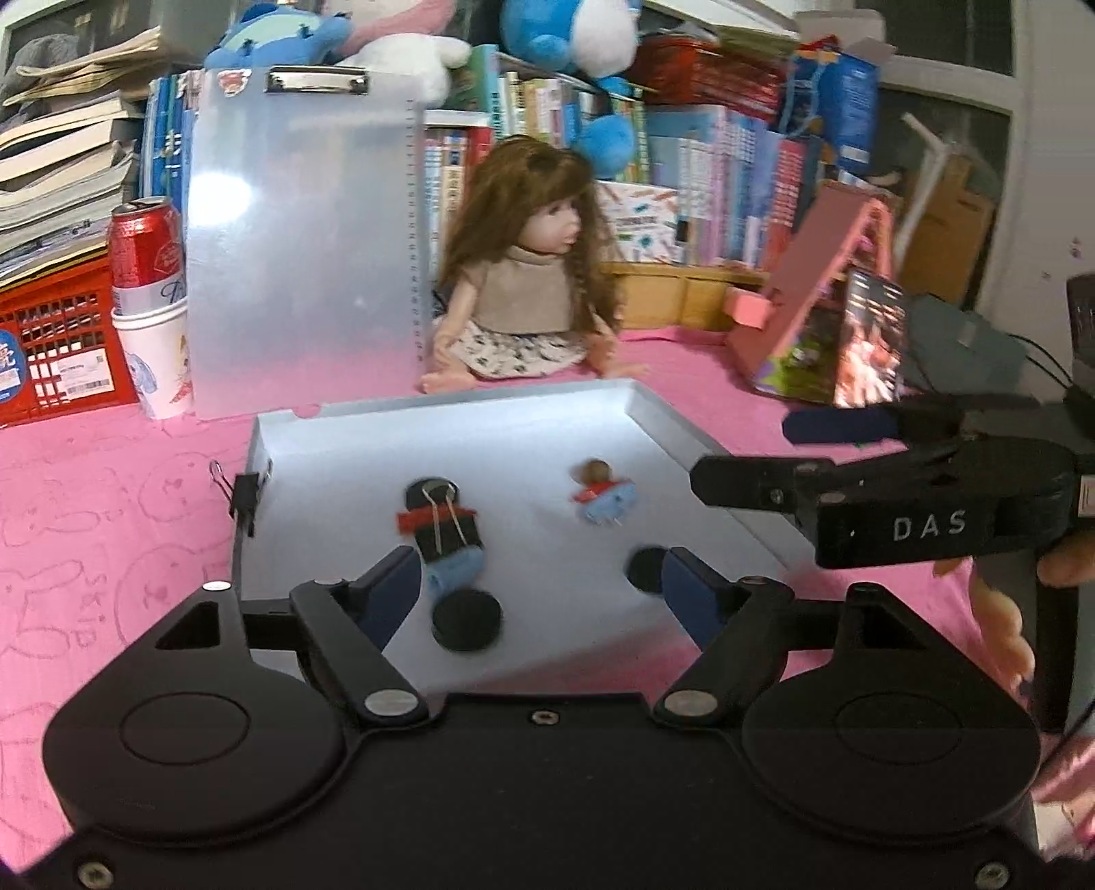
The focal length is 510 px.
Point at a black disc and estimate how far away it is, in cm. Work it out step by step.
Location: (469, 616)
Edge pixels: (432, 620), (501, 620)
Span in pixels = 501 - 432 = 69 px
Real span ≈ 3.1 cm
Depth = focal length × real span / span in pixels = 510 × 3.1 / 69 = 22.9 cm
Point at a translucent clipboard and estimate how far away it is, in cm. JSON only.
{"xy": [306, 257], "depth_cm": 38.6}
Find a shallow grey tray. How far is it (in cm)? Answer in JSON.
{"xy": [340, 467], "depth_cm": 31.8}
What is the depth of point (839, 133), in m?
0.605
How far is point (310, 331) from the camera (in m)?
0.395
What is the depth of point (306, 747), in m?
0.047
